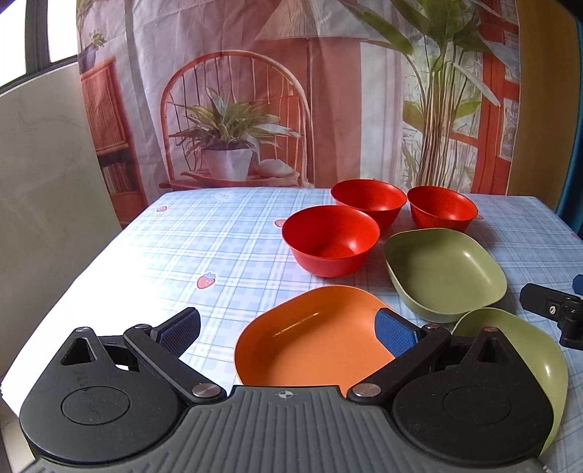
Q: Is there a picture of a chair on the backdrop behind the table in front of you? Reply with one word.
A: Yes
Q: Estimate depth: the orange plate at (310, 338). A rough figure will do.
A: 24 cm.
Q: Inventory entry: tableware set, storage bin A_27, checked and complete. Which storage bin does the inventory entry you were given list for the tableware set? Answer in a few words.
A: Bin A_27
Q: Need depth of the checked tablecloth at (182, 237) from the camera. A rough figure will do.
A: 42 cm.
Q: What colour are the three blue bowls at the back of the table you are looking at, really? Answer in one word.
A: Red
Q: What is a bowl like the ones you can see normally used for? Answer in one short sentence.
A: It is used to hold food such as soup, cereal or salad.
